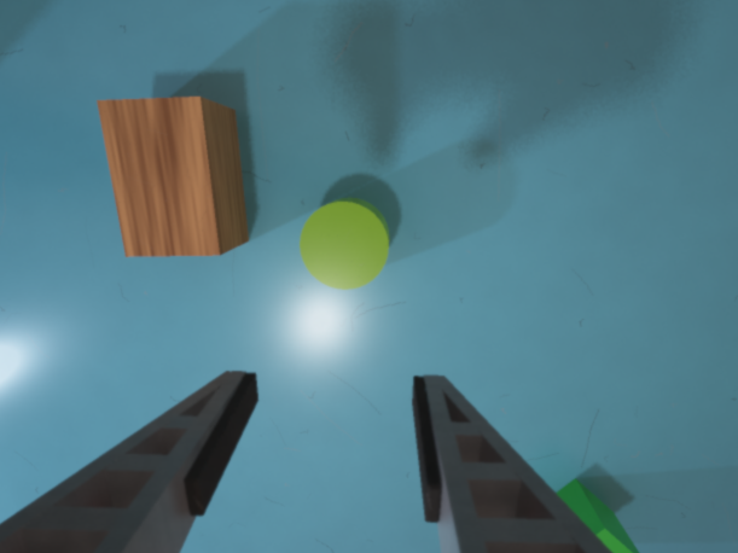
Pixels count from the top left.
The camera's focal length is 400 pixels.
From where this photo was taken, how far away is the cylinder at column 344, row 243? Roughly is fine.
~181 millimeters
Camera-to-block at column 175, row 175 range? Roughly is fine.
~169 millimeters
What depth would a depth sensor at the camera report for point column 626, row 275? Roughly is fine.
~203 millimeters
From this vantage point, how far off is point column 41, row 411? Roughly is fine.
~247 millimeters
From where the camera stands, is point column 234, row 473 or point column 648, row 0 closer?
Point column 648, row 0
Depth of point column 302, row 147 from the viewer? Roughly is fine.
~197 millimeters
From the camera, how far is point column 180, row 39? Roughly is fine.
~188 millimeters
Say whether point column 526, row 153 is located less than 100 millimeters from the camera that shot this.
No
